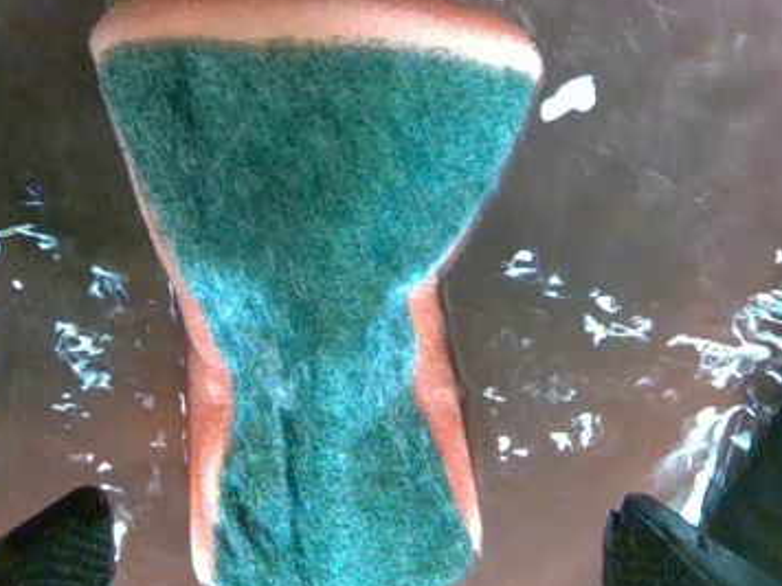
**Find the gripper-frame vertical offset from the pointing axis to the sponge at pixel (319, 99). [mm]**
Move the gripper 52 millimeters up.

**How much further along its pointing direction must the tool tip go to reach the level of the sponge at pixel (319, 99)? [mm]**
Estimated 20 millimeters.

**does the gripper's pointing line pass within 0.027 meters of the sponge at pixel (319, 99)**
No

